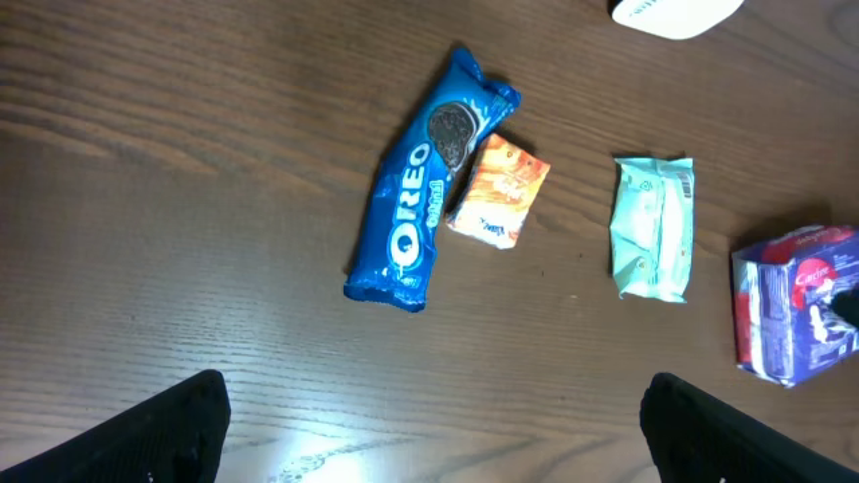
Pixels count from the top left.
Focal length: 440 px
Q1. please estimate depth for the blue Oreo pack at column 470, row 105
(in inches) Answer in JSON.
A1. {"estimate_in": 11.9}

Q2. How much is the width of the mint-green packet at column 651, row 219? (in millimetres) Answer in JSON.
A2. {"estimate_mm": 69}

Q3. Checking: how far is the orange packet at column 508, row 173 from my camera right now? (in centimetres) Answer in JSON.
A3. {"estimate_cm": 31.4}

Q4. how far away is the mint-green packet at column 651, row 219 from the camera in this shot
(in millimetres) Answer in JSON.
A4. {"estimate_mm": 359}

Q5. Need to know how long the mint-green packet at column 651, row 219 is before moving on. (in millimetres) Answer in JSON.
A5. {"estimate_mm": 119}

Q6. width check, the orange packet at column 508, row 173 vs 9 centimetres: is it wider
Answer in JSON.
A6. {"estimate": false}

